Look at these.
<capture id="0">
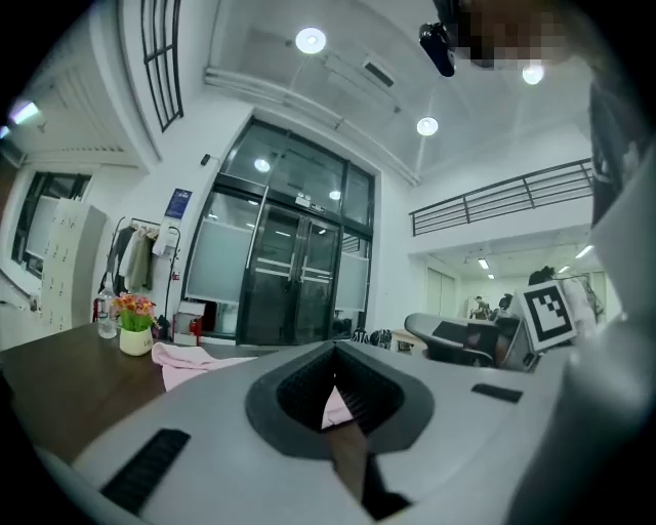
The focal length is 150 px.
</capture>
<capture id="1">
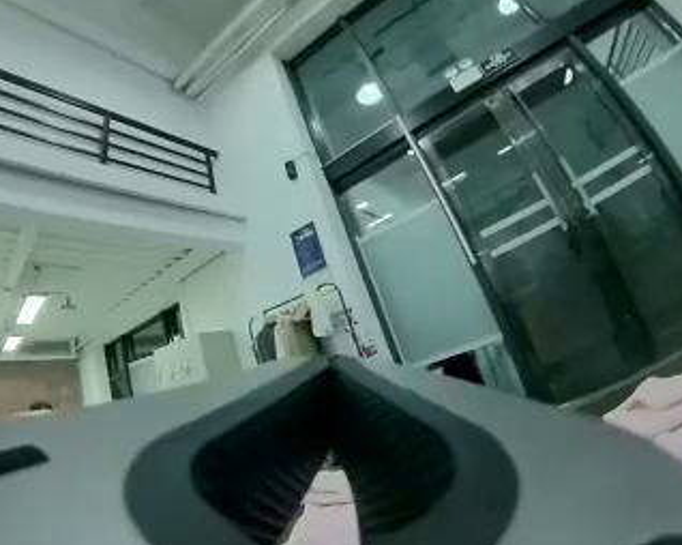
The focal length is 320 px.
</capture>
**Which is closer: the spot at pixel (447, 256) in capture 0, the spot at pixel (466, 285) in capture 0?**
The spot at pixel (447, 256) in capture 0.

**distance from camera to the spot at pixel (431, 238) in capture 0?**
11.5 feet.

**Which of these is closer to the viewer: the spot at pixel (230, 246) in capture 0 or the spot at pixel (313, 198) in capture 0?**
The spot at pixel (230, 246) in capture 0.

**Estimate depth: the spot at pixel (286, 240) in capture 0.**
8.8 feet.

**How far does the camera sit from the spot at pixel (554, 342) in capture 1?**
7.1 feet.

